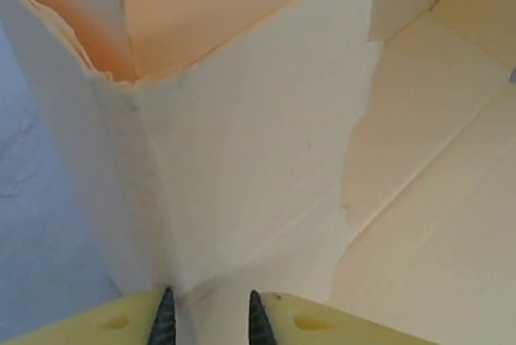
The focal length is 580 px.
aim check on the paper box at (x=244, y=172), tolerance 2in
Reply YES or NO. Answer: YES
